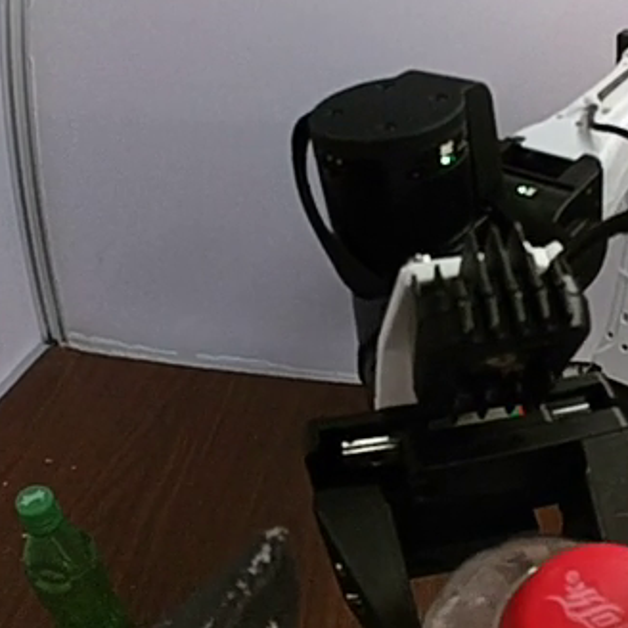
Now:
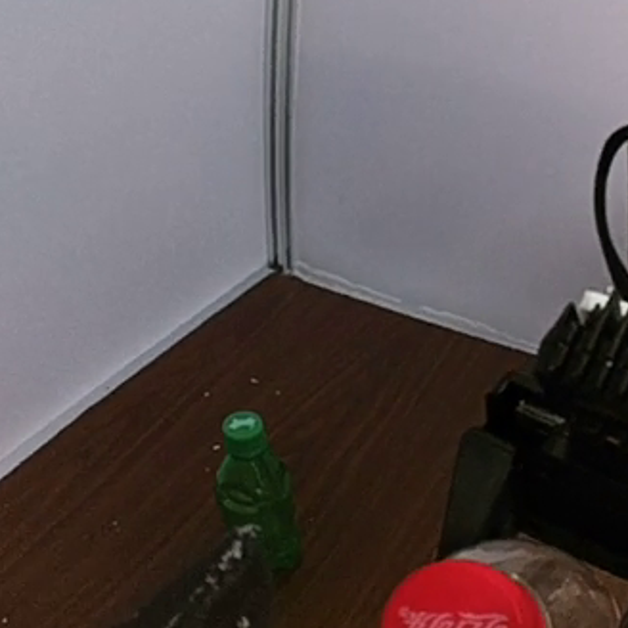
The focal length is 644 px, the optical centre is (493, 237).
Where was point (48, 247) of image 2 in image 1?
out of view
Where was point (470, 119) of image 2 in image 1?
[210, 158]
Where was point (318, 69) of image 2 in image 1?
[59, 131]
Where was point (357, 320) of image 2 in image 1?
[137, 381]
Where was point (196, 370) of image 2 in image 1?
out of view
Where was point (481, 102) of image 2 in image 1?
[218, 138]
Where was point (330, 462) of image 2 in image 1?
[138, 526]
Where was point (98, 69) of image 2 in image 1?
out of view
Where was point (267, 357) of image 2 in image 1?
[56, 434]
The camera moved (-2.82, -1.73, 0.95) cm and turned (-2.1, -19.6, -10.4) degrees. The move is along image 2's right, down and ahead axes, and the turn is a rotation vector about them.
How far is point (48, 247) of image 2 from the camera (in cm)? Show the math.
Same point in image 1: out of view, so can't triangulate
Estimated depth ≈ 54.6 cm
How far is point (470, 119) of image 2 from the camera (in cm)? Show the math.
Same point in image 1: (210, 158)
Lens distortion: too large to triangulate
Estimated depth ≈ 78.3 cm
